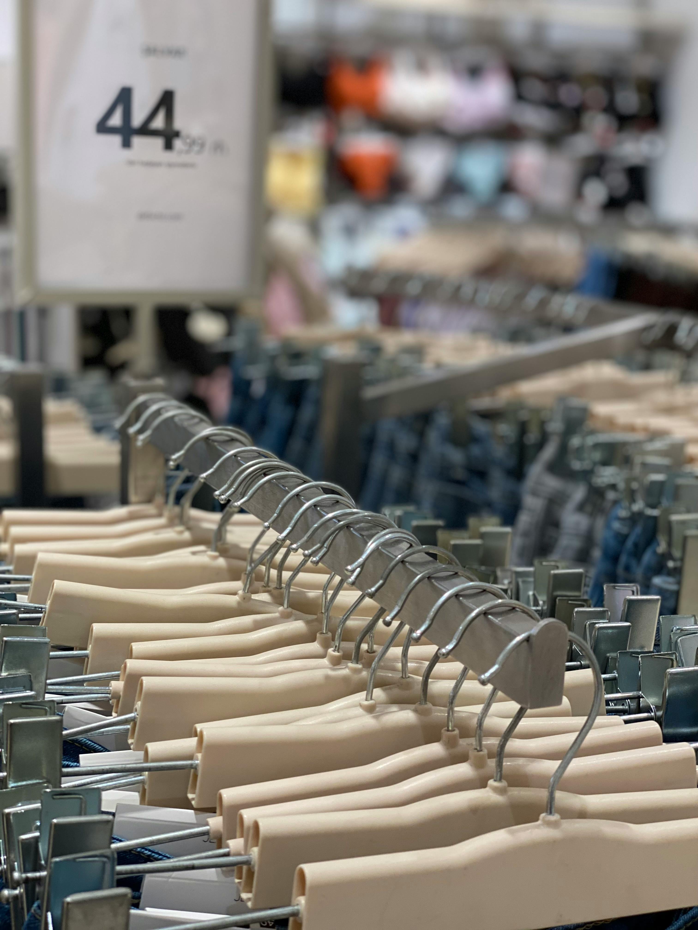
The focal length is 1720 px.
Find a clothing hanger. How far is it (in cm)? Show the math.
Pixel: (334, 736)
Endpoints: (193, 773), (569, 717)
Size in the image = √((569 - 193)² + (773 - 717)²) = 380 px
Real size ≈ 24.2 cm
Distance = focal length · real size / size in the image = 1720 · 24.2 / 380 = 109.5 cm
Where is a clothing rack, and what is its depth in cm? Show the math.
Pixel: (348, 544)
Endpoints: (132, 406), (560, 682)
Size in the image = √((560 - 132)² + (682 - 406)²) = 509 px
Real size ≈ 32.6 cm
Distance = focal length · real size / size in the image = 1720 · 32.6 / 509 = 110.2 cm
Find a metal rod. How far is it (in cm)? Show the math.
Pixel: (501, 368)
Endpoints: (361, 410), (654, 324)
Size in the image = √((654 - 361)² + (410 - 324)²) = 305 px
Real size ≈ 34.7 cm
Distance = focal length · real size / size in the image = 1720 · 34.7 / 305 = 195.7 cm
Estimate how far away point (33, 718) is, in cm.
105.4
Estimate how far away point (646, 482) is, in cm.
155.4
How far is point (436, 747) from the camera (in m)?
1.10
